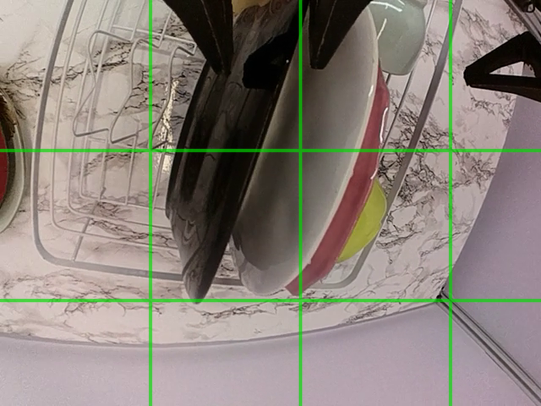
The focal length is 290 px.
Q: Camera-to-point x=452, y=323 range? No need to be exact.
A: Its depth is about 62 centimeters.
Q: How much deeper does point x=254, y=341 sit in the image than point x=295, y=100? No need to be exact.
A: 37 centimeters behind.
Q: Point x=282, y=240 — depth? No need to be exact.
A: Roughly 11 centimeters from the viewpoint.
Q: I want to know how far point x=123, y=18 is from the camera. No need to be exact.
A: 21 centimeters or so.
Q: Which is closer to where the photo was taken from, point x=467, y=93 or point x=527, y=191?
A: Going with point x=467, y=93.
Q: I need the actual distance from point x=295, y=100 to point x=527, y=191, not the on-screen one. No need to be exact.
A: Straight line: 68 centimeters.
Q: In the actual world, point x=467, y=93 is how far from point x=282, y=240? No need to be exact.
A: Estimated: 47 centimeters.
